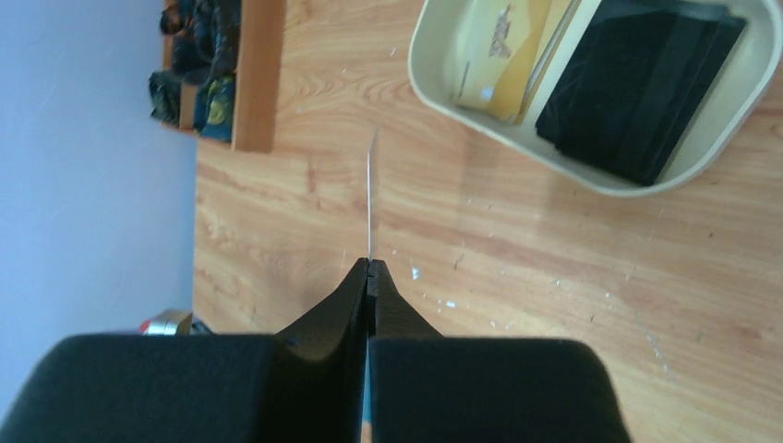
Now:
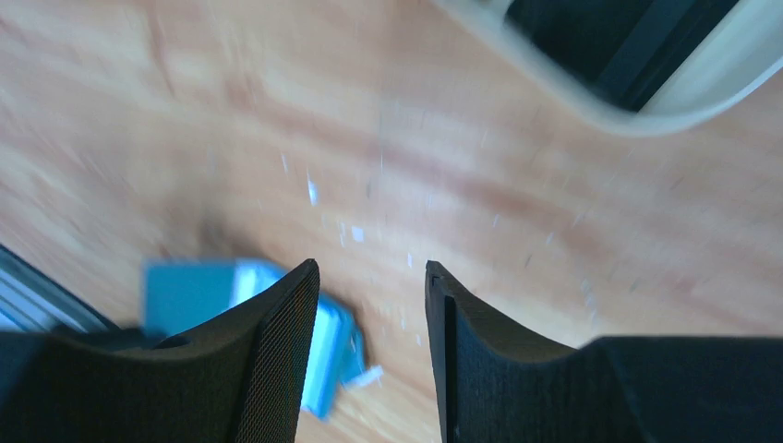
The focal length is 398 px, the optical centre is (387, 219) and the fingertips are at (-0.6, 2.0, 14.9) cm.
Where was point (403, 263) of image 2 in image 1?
[487, 325]
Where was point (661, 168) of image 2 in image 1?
[690, 225]
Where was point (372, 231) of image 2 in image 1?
[461, 300]
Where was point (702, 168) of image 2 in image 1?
[727, 221]
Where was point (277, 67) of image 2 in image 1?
[387, 188]
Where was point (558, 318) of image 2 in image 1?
[632, 373]
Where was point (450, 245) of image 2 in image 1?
[524, 308]
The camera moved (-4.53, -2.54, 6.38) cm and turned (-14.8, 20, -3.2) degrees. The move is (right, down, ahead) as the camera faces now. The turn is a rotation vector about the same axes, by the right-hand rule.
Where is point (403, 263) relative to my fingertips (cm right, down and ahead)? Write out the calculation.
Match in image 1: (487, 325)
Lens distortion: small
With the camera's turn undone = (487, 325) rotated by (14.8, -20, 3.2) degrees = (341, 219)
Shift in x = 341 − 403 = -62 px
Pixels from centre = 341 − 387 = -46 px
Depth = (focal length × move right − pixels from centre × move ahead) / shift = (398 × (-4.53) − (-46) × 6.38) / (-62) = (-1802.94 − (-293.48)) / (-62) = -1509.46 / (-62) = 24.3 cm
Right of the camera = (x − centre x) × depth / focal length = (403 − 387) × 24.3 / 398 = 1.0 cm
Down from the camera = (y − centre y) × depth / focal length = (263 − 219) × 24.3 / 398 = 2.7 cm
Offset = (right, down, depth) − fingertips = (1.0, 2.7, 24.3) − (-0.6, 2.0, 14.9) = (1.6, 0.7, 9.4) cm
Would closing now pinch that exact spot? no
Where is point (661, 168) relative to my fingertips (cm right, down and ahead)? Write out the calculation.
Match in image 1: (690, 225)
Lens distortion: small
With the camera's turn undone = (690, 225) rotated by (14.8, -20, 3.2) degrees = (517, 138)
Shift in x = 517 − 661 = -144 px
Pixels from centre = 517 − 387 = 130 px
Depth = (focal length × move right − pixels from centre × move ahead) / shift = (398 × (-4.53) − 130 × 6.38) / (-144) = (-1802.94 − 829.4) / (-144) = -2632.34 / (-144) = 18.3 cm
Right of the camera = (x − centre x) × depth / focal length = (661 − 387) × 18.3 / 398 = 12.6 cm
Down from the camera = (y − centre y) × depth / focal length = (168 − 219) × 18.3 / 398 = -2.3 cm
Offset = (right, down, depth) − fingertips = (12.6, -2.3, 18.3) − (-0.6, 2.0, 14.9) = (13.2, -4.3, 3.4) cm
Would closing now pinch that exact spot? no
